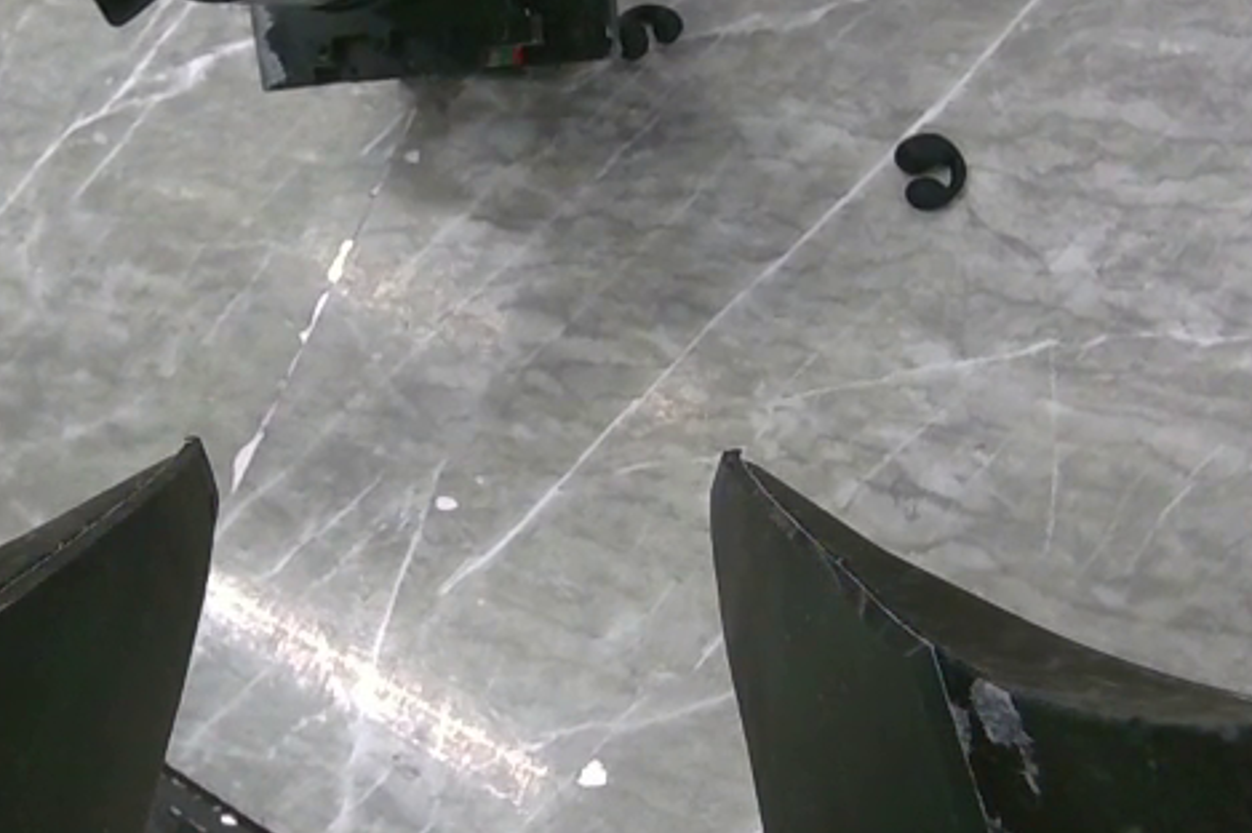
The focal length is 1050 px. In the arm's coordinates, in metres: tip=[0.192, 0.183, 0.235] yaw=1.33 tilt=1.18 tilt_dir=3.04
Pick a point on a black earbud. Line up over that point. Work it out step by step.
Black earbud: pixel (922, 156)
Where the gripper would land: (697, 581)
Offset right in the image ≈ 0.085 m
Offset up in the image ≈ 0.143 m
Image right, in the arm's axes = (cos(yaw), sin(yaw)) = (cos(1.33), sin(1.33)) = (0.238, 0.971)
Image up, in the arm's axes = (-sin(yaw), cos(yaw)) = (-0.971, 0.238)
Move = offset right * image right + offset up * image up = 0.085 * (0.238, 0.971) + 0.143 * (-0.971, 0.238) = (-0.119, 0.117) m
Goal = tip + move = (0.192, 0.183) + (-0.119, 0.117) = (0.073, 0.300) m
Distance to move = sqrt((-0.119)^2 + 0.117^2) = 0.167 m
Lined up already (within 0.02 m)? 0.167 >= 0.02, so no
